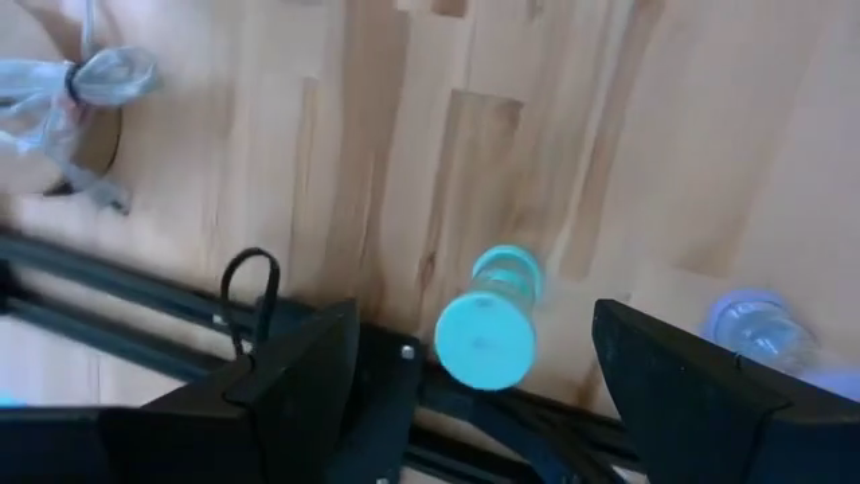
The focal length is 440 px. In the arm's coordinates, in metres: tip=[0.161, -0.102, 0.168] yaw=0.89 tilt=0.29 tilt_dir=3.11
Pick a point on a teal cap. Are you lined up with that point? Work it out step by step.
Teal cap: at (487, 330)
Where the gripper would land: (497, 243)
Gap right in the picture ≈ 0.000 m
Gap up in the picture ≈ -0.025 m
Picture right, in the arm's axes = (cos(yaw), sin(yaw)) = (cos(0.89), sin(0.89)) = (0.629, 0.777)
Picture up, in the arm's axes = (-sin(yaw), cos(yaw)) = (-0.777, 0.629)
Move = gap right × picture right + gap up × picture up = 0.000 × (0.629, 0.777) + (-0.025) × (-0.777, 0.629) = (0.019, -0.016) m
New position = tip + move = (0.161, -0.102) + (0.019, -0.016) = (0.180, -0.118) m
Length of the move = √(0.019² + (-0.016)²) = 0.025 m
Lined up (within 0.02 m)? 0.025 ≥ 0.02, so no
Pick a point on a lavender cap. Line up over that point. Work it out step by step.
Lavender cap: at (753, 323)
Where the gripper would land: (497, 243)
Gap right in the picture ≈ 0.135 m
Gap up in the picture ≈ -0.036 m
Picture right, in the arm's axes = (cos(yaw), sin(yaw)) = (cos(0.89), sin(0.89)) = (0.629, 0.777)
Picture up, in the arm's axes = (-sin(yaw), cos(yaw)) = (-0.777, 0.629)
Move = gap right × picture right + gap up × picture up = 0.135 × (0.629, 0.777) + (-0.036) × (-0.777, 0.629) = (0.113, 0.082) m
New position = tip + move = (0.161, -0.102) + (0.113, 0.082) = (0.274, -0.020) m
Length of the move = √(0.113² + 0.082²) = 0.140 m
Lined up already (within 0.02 m)? 0.140 ≥ 0.02, so no
